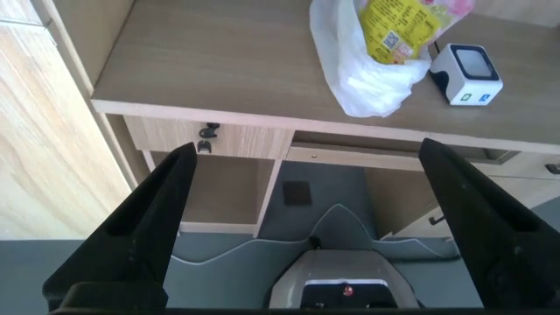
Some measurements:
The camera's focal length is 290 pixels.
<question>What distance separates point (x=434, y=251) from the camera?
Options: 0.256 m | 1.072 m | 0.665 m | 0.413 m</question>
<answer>1.072 m</answer>
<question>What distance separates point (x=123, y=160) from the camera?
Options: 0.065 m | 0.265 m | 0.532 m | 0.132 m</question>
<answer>0.532 m</answer>
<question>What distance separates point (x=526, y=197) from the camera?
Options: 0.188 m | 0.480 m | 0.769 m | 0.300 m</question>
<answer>0.769 m</answer>
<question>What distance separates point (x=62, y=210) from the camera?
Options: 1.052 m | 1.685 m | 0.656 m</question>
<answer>0.656 m</answer>
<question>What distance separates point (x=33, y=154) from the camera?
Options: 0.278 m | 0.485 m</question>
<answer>0.485 m</answer>
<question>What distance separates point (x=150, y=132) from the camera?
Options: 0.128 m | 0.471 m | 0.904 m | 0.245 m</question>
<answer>0.471 m</answer>
